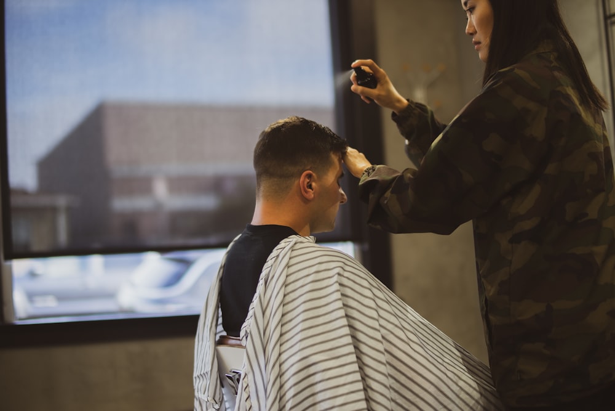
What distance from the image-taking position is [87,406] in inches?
116

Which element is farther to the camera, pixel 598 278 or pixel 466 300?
pixel 466 300

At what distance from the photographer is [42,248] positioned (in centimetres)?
296

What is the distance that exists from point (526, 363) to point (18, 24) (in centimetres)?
306

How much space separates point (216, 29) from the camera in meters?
3.24

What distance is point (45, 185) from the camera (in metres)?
2.98

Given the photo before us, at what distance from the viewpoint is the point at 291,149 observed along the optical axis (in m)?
1.54

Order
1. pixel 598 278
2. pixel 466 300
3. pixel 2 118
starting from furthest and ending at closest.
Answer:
1. pixel 466 300
2. pixel 2 118
3. pixel 598 278

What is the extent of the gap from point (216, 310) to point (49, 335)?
1.90m

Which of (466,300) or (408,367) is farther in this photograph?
(466,300)

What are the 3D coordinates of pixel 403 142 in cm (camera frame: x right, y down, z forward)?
(60, -39, 341)

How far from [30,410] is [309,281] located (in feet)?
7.91

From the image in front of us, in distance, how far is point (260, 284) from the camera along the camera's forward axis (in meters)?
1.25

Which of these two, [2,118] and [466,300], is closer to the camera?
[2,118]

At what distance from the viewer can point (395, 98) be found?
167cm

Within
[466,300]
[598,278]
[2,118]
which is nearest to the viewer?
[598,278]

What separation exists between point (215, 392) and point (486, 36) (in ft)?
3.57

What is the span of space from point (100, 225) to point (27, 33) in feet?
3.68

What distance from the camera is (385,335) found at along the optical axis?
4.05ft

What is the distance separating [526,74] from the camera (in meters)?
1.14

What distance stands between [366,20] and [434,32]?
0.50m

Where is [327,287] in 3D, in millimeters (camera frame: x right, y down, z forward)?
(44, 182, 1217)

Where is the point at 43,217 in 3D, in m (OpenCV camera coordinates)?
(-1.43, 0.07, 2.97)
